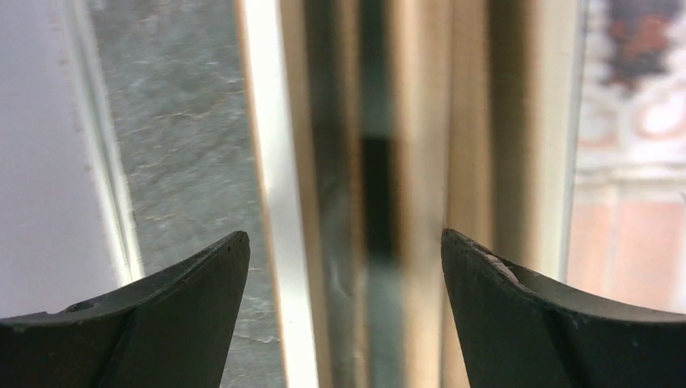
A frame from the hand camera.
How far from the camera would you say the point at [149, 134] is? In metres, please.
About 0.184 m
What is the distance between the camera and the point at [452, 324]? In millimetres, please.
About 161 mm
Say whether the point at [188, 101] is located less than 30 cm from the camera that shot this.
Yes
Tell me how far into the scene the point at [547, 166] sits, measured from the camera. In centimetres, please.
About 13.6 cm
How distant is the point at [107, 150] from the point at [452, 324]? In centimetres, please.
About 22.2 cm
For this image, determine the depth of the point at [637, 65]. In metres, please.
About 0.122 m
